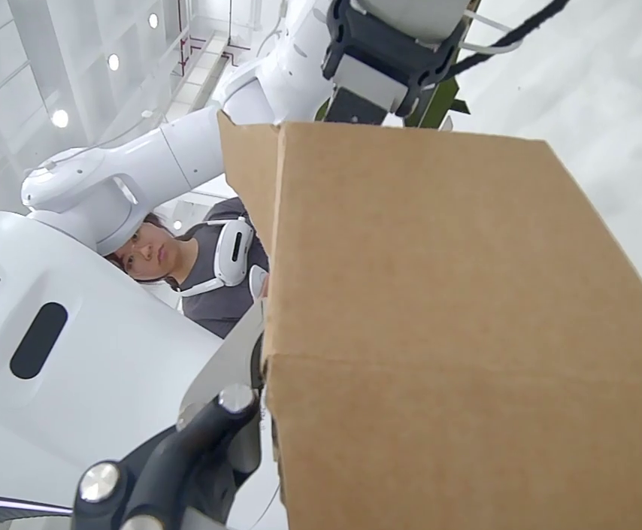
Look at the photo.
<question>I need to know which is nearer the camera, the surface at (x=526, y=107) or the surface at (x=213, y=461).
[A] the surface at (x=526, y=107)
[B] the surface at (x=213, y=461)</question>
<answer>B</answer>
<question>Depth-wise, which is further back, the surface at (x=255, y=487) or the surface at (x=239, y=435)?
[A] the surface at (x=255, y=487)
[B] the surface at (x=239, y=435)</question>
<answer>A</answer>
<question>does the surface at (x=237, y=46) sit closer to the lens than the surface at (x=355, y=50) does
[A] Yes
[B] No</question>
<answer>B</answer>
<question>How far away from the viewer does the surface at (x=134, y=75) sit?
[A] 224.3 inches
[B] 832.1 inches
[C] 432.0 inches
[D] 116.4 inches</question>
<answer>A</answer>
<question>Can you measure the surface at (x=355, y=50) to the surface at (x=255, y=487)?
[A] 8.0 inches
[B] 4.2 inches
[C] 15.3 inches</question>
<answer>C</answer>
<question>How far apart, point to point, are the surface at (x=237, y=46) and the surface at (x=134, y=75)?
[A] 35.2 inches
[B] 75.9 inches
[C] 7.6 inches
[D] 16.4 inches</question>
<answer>B</answer>
